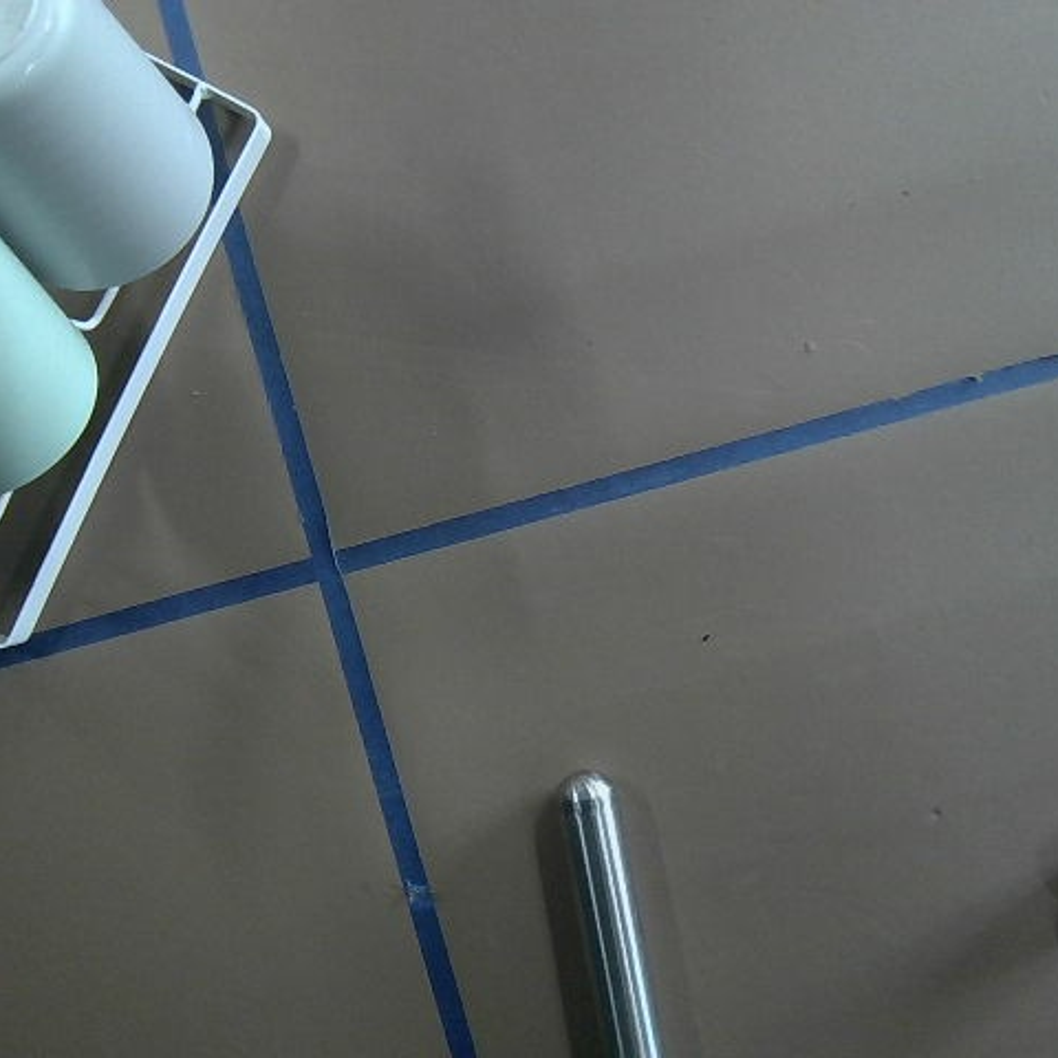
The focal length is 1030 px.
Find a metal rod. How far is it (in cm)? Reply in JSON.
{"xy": [587, 794], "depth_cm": 38.9}
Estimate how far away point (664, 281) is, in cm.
40.2
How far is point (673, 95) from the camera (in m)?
0.401
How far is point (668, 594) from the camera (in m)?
0.403
